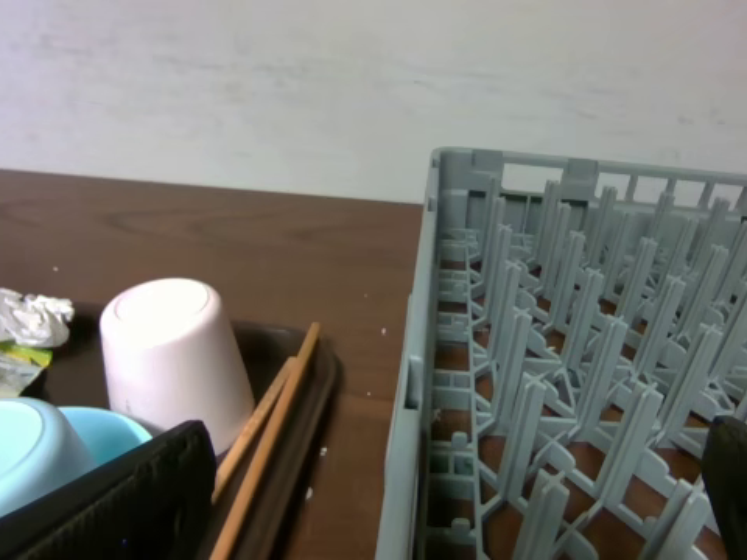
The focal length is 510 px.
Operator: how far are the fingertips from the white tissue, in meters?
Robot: 0.345 m
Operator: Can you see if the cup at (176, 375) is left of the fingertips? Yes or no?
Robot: yes
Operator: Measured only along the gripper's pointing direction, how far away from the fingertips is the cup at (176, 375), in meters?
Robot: 0.134 m
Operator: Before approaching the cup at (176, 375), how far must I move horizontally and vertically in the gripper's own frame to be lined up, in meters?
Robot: left by 0.135 m, down by 0.077 m
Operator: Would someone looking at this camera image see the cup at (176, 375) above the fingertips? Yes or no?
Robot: yes
